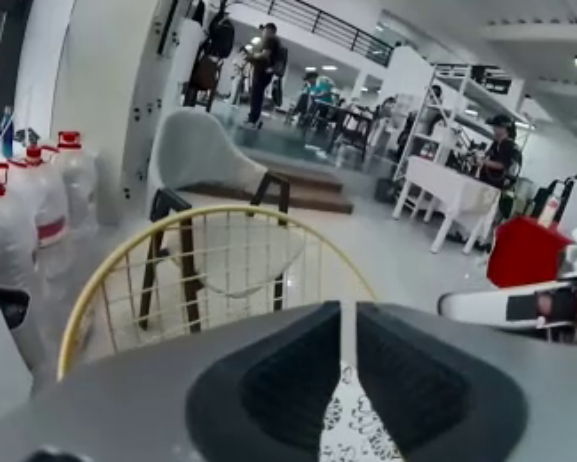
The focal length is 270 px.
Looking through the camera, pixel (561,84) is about 2.50 m away.
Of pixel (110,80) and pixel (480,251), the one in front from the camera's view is pixel (110,80).
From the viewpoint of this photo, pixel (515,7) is 1.63 m away.
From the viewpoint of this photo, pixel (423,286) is 1.74 m away.
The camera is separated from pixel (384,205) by 3.23 m.
